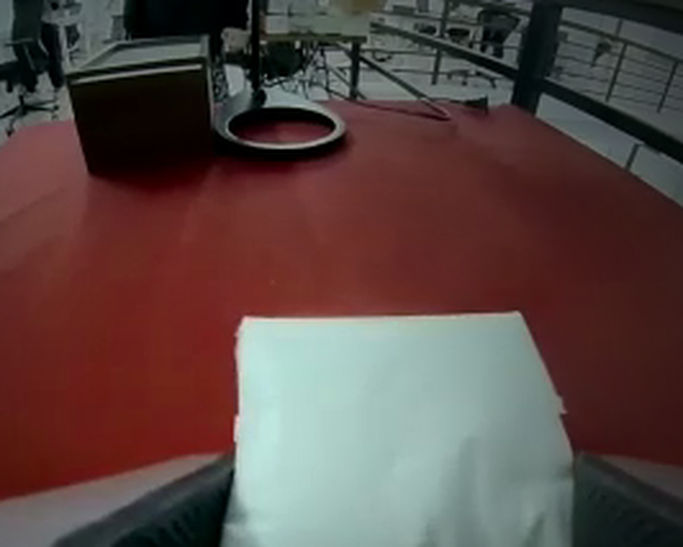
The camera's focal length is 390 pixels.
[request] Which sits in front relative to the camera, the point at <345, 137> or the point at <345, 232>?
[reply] The point at <345, 232> is nearer the lens.
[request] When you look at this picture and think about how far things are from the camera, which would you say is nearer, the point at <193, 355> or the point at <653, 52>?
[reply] Pretty sure it's the point at <193, 355>.
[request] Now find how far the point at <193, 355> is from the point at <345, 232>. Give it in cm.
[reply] roughly 14.3 cm
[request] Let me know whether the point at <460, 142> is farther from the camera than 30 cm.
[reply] yes
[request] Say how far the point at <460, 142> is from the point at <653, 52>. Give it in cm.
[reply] approx 584.7 cm
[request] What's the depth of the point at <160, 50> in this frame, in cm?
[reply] Close to 41.5 cm.
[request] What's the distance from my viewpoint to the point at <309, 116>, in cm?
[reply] About 48.0 cm from the camera.
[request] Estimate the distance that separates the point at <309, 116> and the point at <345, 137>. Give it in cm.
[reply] About 7.1 cm, straight-line.
